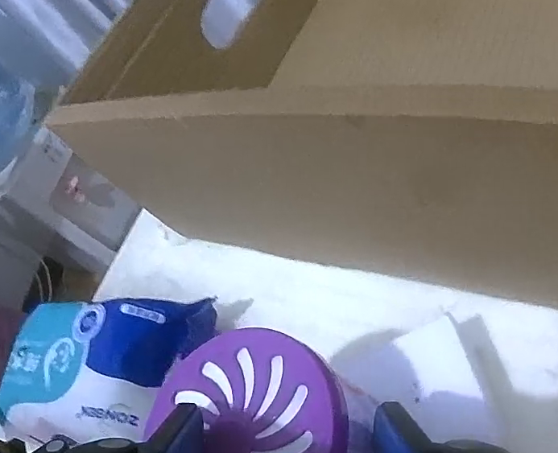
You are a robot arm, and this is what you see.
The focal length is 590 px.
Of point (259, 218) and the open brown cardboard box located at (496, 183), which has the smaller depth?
open brown cardboard box located at (496, 183)
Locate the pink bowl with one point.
not in frame
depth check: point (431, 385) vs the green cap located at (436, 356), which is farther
no green cap in view
